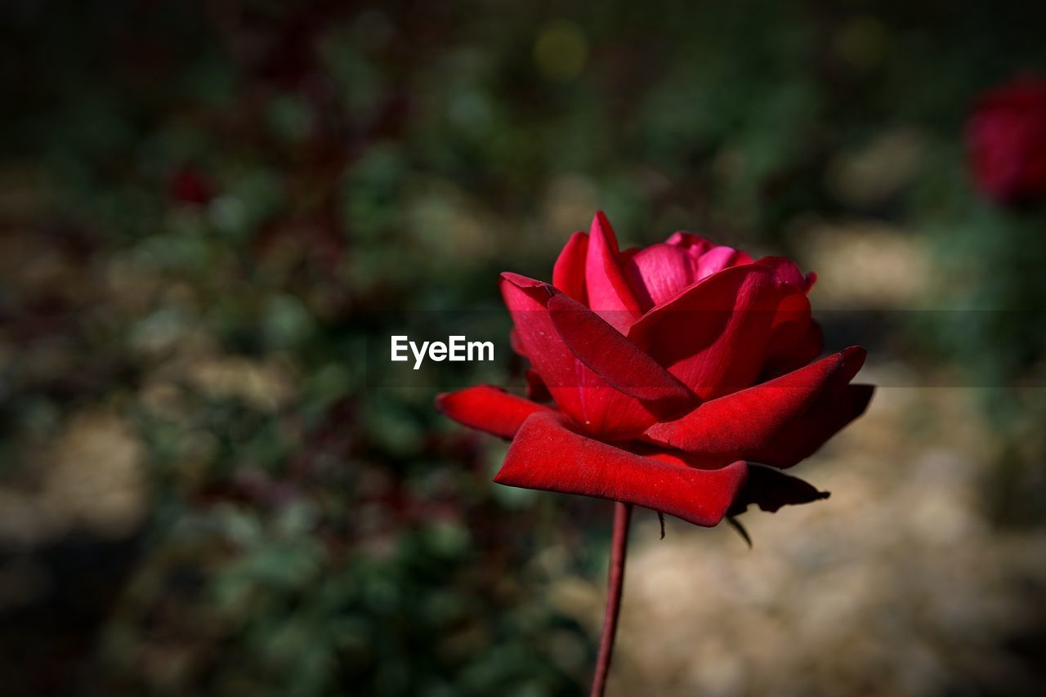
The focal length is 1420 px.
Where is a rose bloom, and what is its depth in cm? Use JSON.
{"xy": [665, 379], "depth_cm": 32.0}
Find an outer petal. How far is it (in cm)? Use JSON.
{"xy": [615, 472], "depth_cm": 31.7}
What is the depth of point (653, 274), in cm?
34.0
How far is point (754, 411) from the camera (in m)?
0.315
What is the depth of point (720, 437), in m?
0.317
